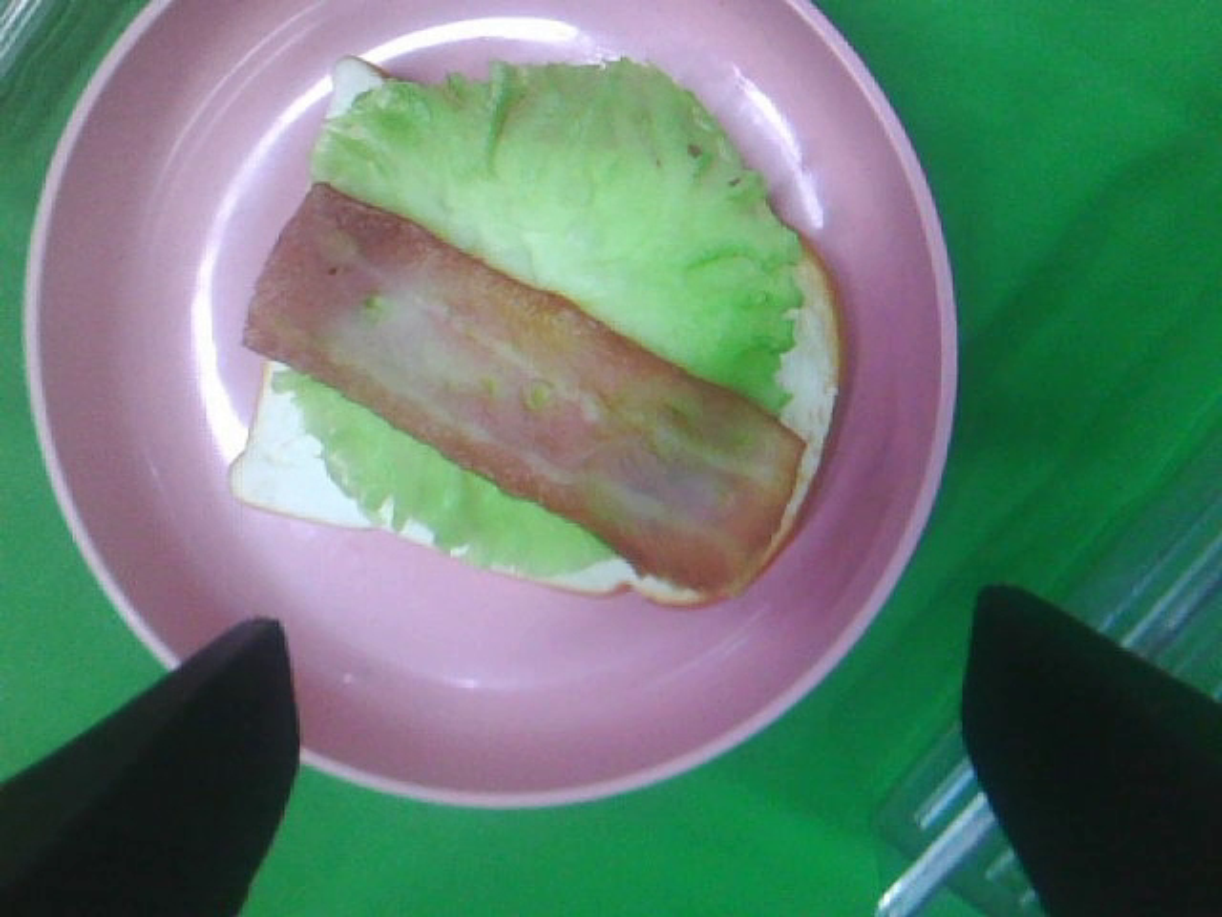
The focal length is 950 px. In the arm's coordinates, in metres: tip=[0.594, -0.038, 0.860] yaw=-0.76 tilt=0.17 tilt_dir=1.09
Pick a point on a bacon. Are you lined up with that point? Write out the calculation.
Bacon: pixel (478, 362)
Spot straight below the gripper: (621, 476)
Offset right in the picture: about -0.033 m
Offset up in the picture: about 0.025 m
Picture right, in the arm's axes = (cos(yaw), sin(yaw)) = (cos(-0.76), sin(-0.76)) = (0.725, -0.689)
Picture up, in the arm's axes = (-sin(yaw), cos(yaw)) = (0.689, 0.725)
Move = offset right * picture right + offset up * picture up = -0.033 * (0.725, -0.689) + 0.025 * (0.689, 0.725) = (-0.007, 0.041) m
Target = tip + move = (0.594, -0.038) + (-0.007, 0.041) = (0.587, 0.003) m
Length of the move = sqrt((-0.007)^2 + 0.041^2) = 0.042 m
Lined up (within 0.02 m)? 0.042 >= 0.02, so no
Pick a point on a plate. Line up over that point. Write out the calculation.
Plate: pixel (461, 686)
Spot straight below the gripper: (621, 476)
Offset right in the picture: about -0.040 m
Offset up in the picture: about -0.062 m
Picture right, in the arm's axes = (cos(yaw), sin(yaw)) = (cos(-0.76), sin(-0.76)) = (0.725, -0.689)
Picture up, in the arm's axes = (-sin(yaw), cos(yaw)) = (0.689, 0.725)
Move = offset right * picture right + offset up * picture up = -0.040 * (0.725, -0.689) + (-0.062) * (0.689, 0.725) = (-0.072, -0.017) m
Target = tip + move = (0.594, -0.038) + (-0.072, -0.017) = (0.522, -0.055) m
Length of the move = sqrt((-0.072)^2 + (-0.017)^2) = 0.074 m
Lined up before moving (within 0.02 m)? 0.074 >= 0.02, so no
